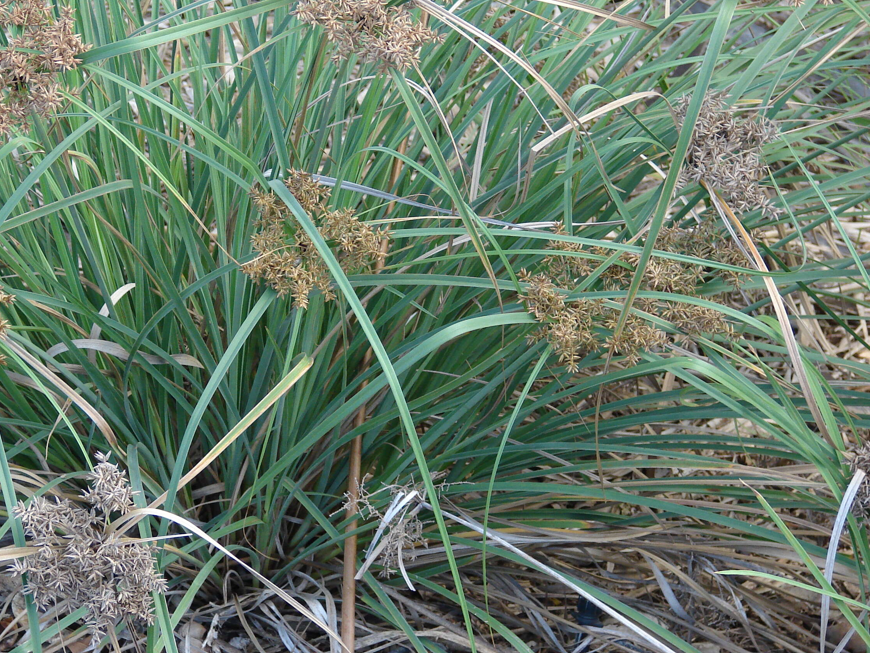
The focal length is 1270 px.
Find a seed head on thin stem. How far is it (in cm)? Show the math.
Position in the image: (88, 555)
Edge pixels: (60, 500), (125, 620)
Size in the image = √((125 − 60)² + (620 − 500)²) = 136 px
Real size ≈ 6.5 cm
Distance from the camera = focal length × real size / size in the image = 1270 × 6.5 / 136 = 60.7 cm
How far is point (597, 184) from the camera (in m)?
0.89
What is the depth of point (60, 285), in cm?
81.3
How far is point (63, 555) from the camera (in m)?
0.60
